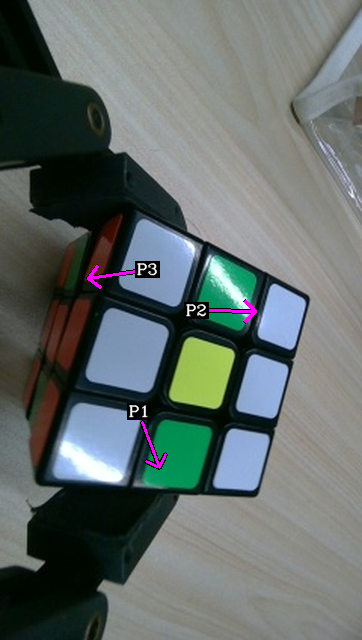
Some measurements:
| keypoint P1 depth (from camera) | 6.5 cm. |
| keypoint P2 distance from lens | 7.3 cm. |
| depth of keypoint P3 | 6.7 cm. |
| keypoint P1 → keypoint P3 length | 4.1 cm. |
